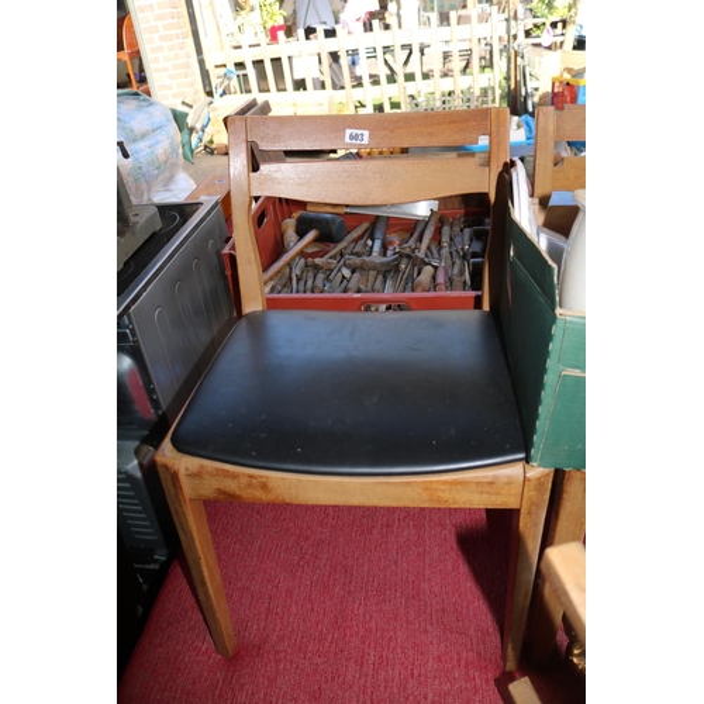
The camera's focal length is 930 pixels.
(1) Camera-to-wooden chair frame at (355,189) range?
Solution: ~4.9 feet.
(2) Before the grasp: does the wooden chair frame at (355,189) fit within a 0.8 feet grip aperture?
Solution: No.
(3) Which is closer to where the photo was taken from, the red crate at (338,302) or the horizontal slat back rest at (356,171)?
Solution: The horizontal slat back rest.
